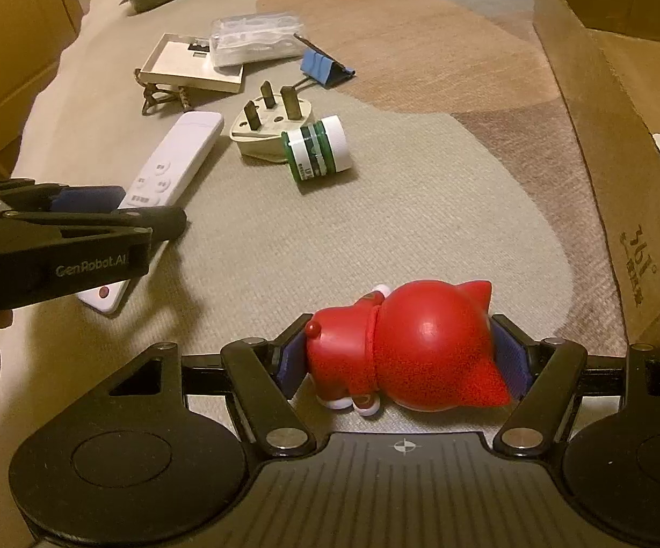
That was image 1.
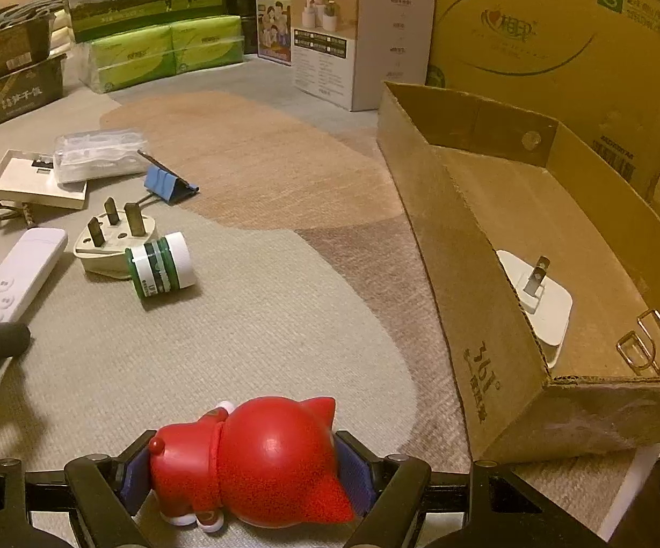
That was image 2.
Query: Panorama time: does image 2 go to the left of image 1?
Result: No.
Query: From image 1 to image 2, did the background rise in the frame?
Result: No.
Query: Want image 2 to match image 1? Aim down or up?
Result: Down.
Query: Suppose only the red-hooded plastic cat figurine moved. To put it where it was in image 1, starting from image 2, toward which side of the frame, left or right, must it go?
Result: Right.
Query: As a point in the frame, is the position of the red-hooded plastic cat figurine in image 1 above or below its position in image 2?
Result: Above.
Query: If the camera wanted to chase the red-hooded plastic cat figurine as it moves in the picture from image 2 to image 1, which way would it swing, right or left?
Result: Right.
